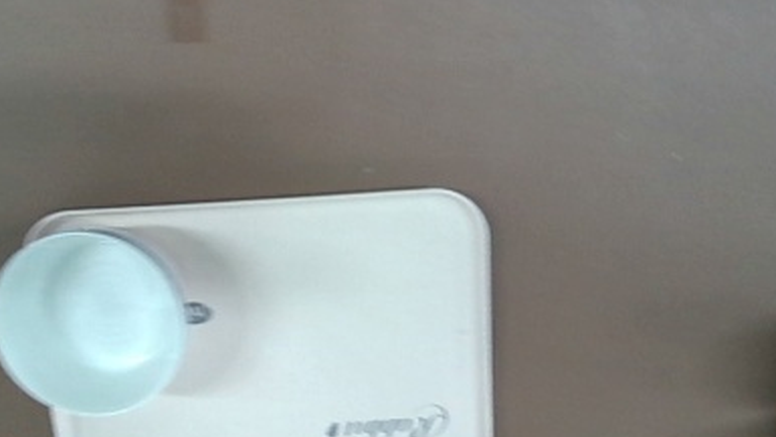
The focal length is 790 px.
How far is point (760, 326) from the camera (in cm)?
53.5
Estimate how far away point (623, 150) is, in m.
0.506
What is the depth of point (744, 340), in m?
0.538
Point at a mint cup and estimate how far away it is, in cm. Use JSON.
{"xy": [83, 304], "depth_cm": 51.8}
